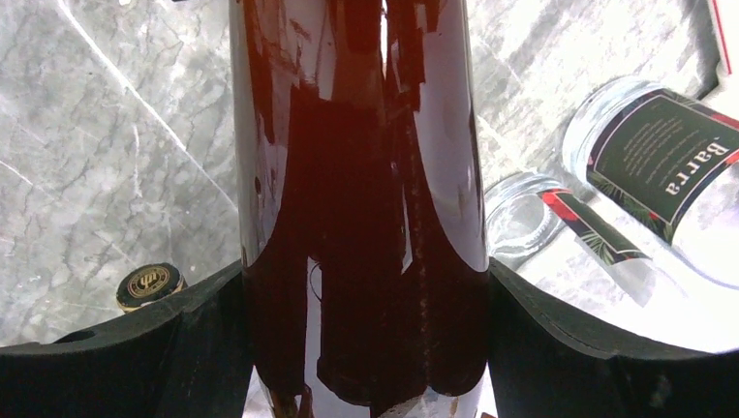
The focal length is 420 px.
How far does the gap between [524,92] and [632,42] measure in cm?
9.1

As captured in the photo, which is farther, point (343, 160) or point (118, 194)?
point (118, 194)

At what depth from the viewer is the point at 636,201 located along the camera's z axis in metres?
0.271

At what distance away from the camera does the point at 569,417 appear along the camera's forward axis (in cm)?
6.9

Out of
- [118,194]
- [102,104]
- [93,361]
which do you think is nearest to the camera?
[93,361]

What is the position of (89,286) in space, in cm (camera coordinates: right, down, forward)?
(-18.2, 5.1, 27.9)

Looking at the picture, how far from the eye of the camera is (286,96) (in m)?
0.083

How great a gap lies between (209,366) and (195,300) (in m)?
0.016

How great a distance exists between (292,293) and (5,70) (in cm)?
19.6

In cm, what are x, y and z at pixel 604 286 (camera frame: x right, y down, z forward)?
(29.1, 9.6, 50.3)

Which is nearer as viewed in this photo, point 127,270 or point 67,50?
point 67,50

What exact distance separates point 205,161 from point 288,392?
0.179m

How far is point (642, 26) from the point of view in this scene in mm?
290

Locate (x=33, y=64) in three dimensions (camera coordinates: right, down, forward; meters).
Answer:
(-0.155, -0.067, 0.199)

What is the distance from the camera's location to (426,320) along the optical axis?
0.099 meters

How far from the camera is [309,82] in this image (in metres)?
0.081

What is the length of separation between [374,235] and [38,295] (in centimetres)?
28.2

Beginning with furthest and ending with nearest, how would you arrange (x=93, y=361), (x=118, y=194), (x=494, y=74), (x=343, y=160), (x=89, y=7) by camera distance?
(x=494, y=74), (x=118, y=194), (x=89, y=7), (x=343, y=160), (x=93, y=361)

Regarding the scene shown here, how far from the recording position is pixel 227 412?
0.112 m

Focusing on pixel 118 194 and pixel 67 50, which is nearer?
pixel 67 50

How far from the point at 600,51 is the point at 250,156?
0.293 metres

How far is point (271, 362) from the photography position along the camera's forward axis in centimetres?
11.0

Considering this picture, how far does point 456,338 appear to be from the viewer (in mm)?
104
